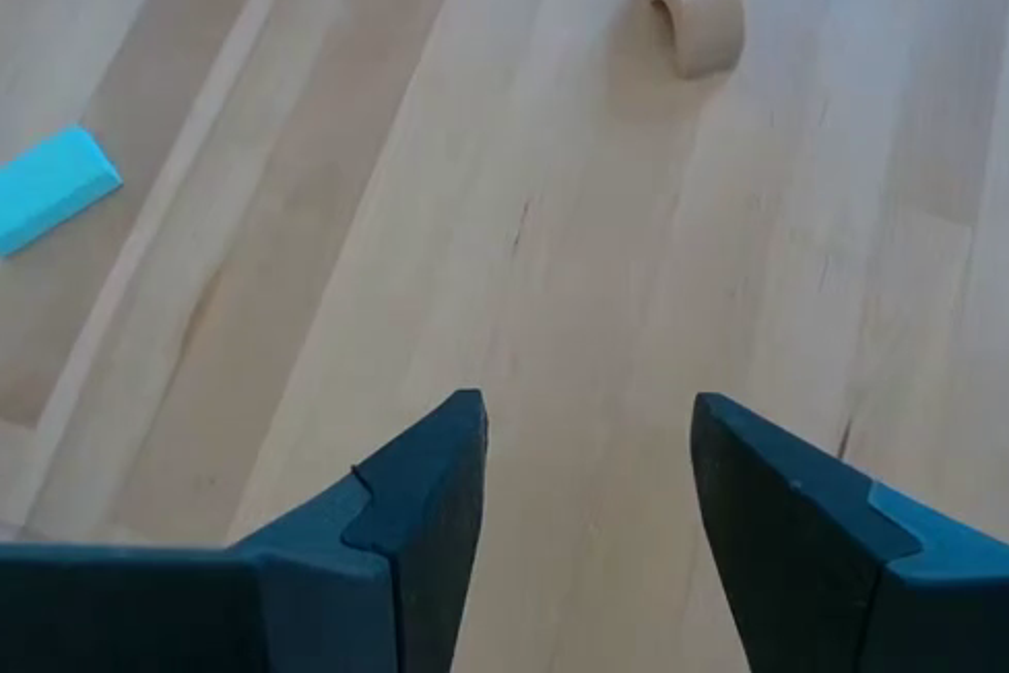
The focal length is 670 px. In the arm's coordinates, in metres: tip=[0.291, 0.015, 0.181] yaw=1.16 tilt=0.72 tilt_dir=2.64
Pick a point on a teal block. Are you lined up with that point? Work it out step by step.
Teal block: pixel (46, 186)
Spot straight below the gripper: (518, 513)
Error right in the picture ≈ -0.212 m
Error up in the picture ≈ 0.136 m
Picture right, in the arm's axes = (cos(yaw), sin(yaw)) = (cos(1.16), sin(1.16)) = (0.399, 0.917)
Picture up, in the arm's axes = (-sin(yaw), cos(yaw)) = (-0.917, 0.399)
Move = error right × picture right + error up × picture up = -0.212 × (0.399, 0.917) + 0.136 × (-0.917, 0.399) = (-0.209, -0.140) m
New position = tip + move = (0.291, 0.015) + (-0.209, -0.140) = (0.082, -0.125) m
Length of the move = √((-0.209)² + (-0.140)²) = 0.252 m
Lined up (within 0.02 m)? 0.252 ≥ 0.02, so no
